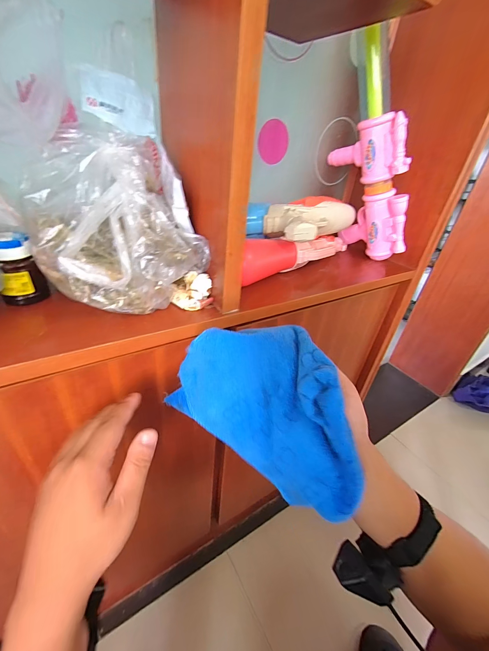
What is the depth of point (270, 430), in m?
0.23
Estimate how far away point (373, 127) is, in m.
0.47
